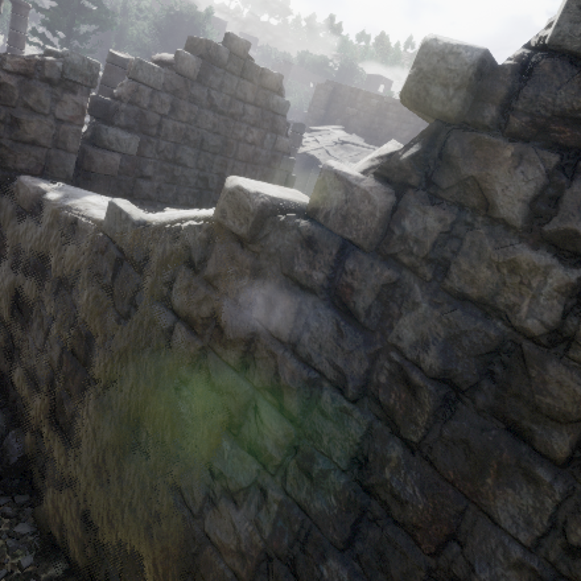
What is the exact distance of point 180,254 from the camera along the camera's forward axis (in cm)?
347

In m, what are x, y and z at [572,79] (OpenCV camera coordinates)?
(1.21, -0.91, 1.72)

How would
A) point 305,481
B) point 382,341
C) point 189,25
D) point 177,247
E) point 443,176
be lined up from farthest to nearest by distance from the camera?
point 189,25 → point 177,247 → point 305,481 → point 382,341 → point 443,176

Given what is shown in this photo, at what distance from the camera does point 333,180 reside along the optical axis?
8.18ft

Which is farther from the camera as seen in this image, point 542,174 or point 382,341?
point 382,341

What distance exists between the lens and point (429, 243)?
86.0 inches

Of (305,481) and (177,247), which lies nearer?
(305,481)

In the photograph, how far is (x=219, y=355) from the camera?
3241 mm

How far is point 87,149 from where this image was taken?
6746 millimetres

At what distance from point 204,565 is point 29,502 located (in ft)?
9.58

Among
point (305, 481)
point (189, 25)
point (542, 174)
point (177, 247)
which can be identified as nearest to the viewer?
point (542, 174)

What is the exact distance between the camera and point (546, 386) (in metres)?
1.91

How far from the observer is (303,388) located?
2.79m

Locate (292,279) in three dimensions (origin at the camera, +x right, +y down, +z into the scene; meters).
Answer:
(0.01, -0.09, 2.78)

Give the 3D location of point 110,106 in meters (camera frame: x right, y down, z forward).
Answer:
(-3.16, -3.25, 7.05)

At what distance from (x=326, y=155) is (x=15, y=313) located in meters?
15.4

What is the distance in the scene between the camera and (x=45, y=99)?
5628mm

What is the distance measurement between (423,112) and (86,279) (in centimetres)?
370

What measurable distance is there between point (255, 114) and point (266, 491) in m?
7.96

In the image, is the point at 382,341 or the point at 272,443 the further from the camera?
the point at 272,443

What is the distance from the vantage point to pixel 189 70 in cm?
726

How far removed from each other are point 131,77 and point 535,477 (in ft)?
24.5

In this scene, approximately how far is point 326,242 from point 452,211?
0.78 meters
